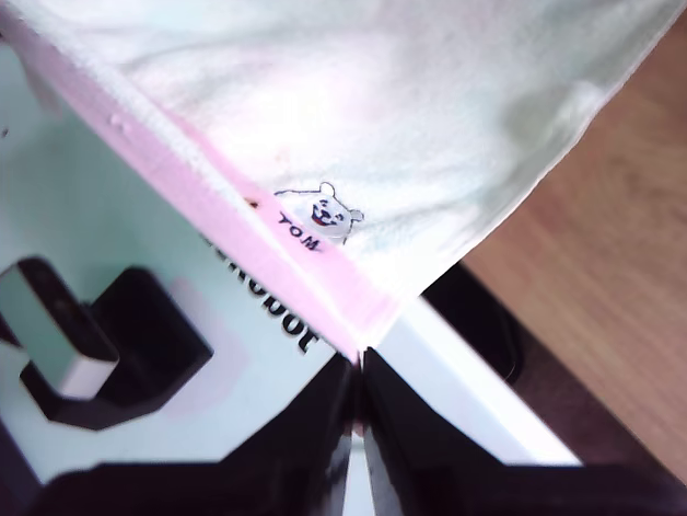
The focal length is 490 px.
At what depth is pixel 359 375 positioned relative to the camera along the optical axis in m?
0.120

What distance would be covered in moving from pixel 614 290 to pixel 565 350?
4.2cm

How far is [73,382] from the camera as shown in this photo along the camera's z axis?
24.3cm

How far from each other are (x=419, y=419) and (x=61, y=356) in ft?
0.697

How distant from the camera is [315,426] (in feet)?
0.291

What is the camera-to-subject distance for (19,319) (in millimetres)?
251

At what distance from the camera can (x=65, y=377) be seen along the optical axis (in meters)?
0.240

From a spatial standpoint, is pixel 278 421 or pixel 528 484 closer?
pixel 528 484

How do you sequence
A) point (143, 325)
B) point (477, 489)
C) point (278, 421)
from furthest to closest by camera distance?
point (143, 325), point (278, 421), point (477, 489)

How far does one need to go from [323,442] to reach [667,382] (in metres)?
0.253

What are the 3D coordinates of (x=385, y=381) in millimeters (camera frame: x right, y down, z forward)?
(9, 27, 108)

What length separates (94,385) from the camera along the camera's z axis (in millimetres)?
254

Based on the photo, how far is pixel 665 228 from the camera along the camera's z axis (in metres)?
0.269

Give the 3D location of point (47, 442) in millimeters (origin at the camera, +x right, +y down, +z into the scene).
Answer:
(-216, 134, 365)

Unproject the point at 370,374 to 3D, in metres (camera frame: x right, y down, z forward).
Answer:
(0.006, 0.026, 0.112)

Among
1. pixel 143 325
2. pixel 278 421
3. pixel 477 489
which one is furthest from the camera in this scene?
pixel 143 325

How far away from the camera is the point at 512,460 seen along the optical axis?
267mm

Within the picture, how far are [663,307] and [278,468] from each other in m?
0.275

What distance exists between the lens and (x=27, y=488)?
0.346 meters

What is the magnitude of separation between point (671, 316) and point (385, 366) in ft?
0.727

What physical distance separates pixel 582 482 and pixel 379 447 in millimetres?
52

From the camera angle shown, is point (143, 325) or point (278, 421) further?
point (143, 325)

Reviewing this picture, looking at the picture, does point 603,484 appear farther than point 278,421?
No
